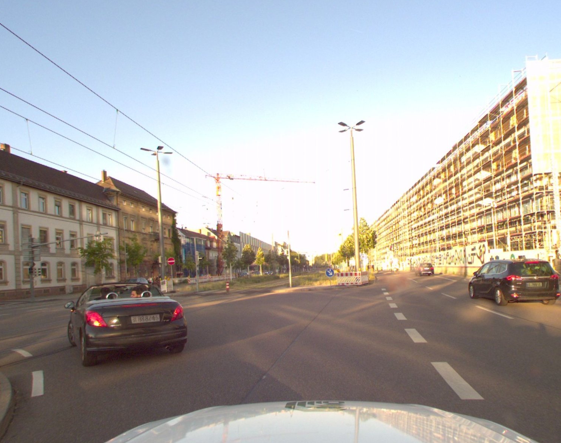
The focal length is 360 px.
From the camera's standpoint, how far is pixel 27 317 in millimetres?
16372

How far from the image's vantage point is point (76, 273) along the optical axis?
47792 mm

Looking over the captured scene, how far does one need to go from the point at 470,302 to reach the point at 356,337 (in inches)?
300

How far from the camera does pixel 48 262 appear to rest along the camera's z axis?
43.4 m

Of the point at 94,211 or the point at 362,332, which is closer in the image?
the point at 362,332

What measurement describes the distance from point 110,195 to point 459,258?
50.3m

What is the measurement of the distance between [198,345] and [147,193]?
75862 mm

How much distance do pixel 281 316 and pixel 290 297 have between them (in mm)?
7435

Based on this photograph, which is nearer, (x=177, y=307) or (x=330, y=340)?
(x=177, y=307)

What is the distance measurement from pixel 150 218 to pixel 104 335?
6568 cm

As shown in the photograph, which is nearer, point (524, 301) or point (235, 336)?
point (235, 336)

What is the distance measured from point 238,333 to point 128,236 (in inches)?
2251

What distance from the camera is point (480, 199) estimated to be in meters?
52.0

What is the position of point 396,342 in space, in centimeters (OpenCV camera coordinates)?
(229, 234, 674)

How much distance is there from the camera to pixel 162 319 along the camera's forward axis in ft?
20.1

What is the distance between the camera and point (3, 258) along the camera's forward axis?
3753cm

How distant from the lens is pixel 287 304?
15152mm

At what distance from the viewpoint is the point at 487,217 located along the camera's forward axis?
47575mm

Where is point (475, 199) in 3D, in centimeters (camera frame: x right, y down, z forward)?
(2836, -317, 5093)

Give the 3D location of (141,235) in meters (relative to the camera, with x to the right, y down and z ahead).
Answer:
(-23.60, 2.66, 65.20)

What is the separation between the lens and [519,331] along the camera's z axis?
7.23m

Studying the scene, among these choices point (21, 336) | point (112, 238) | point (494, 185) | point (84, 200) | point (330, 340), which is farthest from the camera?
point (112, 238)

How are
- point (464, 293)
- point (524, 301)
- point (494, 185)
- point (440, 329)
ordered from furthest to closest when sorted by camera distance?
point (494, 185), point (464, 293), point (524, 301), point (440, 329)
